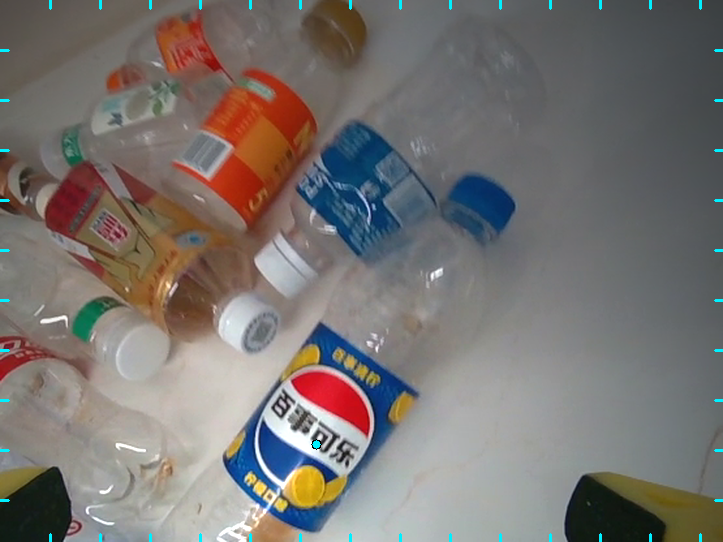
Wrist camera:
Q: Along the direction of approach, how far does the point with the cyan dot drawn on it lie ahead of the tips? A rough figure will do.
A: 10 centimetres along the approach axis.
